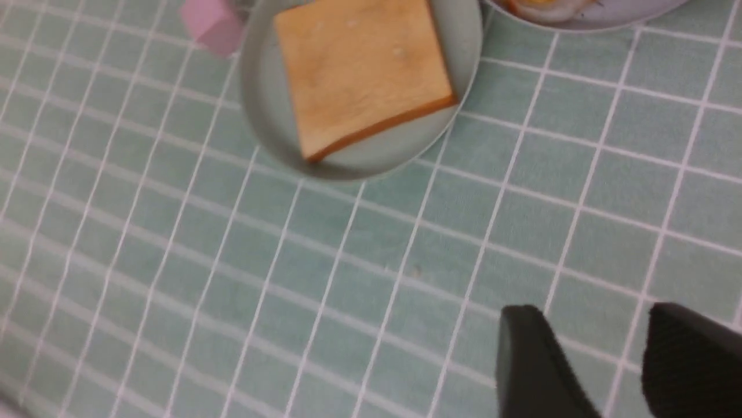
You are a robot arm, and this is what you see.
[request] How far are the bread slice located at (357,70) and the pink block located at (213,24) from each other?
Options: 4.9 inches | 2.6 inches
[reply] 4.9 inches
